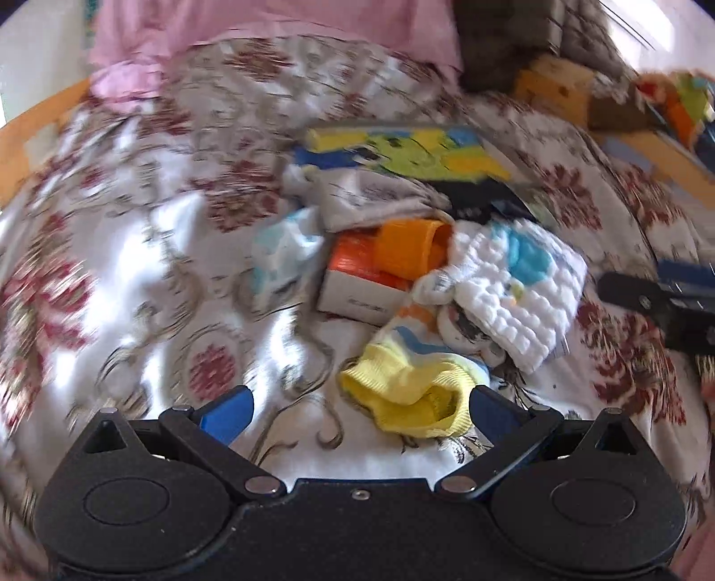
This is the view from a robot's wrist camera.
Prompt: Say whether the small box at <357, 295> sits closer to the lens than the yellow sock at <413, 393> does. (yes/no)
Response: No

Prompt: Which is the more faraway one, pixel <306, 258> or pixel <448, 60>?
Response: Pixel <448, 60>

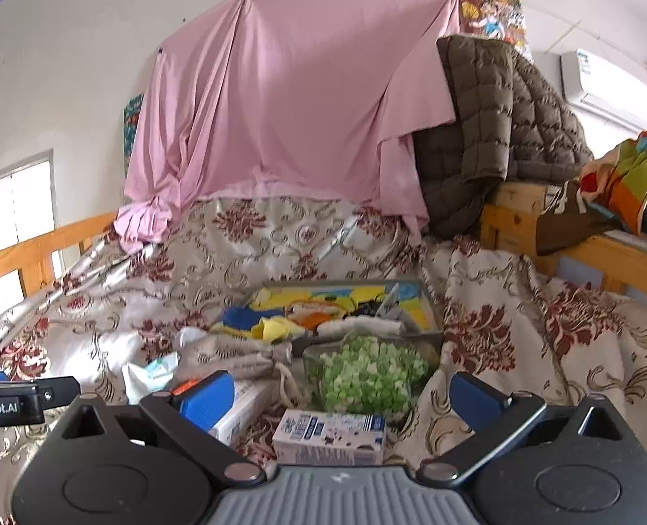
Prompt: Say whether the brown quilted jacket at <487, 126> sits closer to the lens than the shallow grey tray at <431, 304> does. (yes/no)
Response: No

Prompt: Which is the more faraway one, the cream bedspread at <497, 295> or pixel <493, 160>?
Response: Pixel <493, 160>

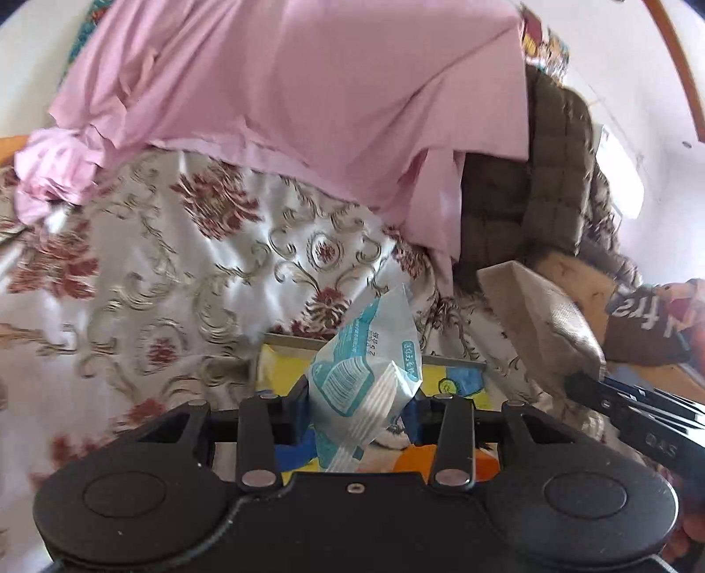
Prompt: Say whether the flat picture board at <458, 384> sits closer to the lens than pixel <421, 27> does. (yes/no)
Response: Yes

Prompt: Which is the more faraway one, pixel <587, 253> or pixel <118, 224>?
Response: Pixel <587, 253>

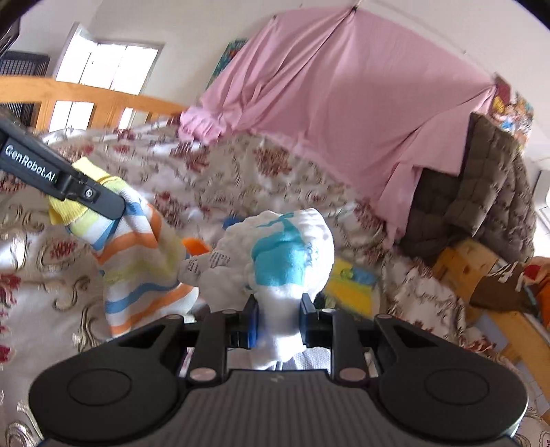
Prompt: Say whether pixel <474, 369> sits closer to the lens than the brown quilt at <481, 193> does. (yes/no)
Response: Yes

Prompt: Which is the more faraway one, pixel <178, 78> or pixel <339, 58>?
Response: Pixel <178, 78>

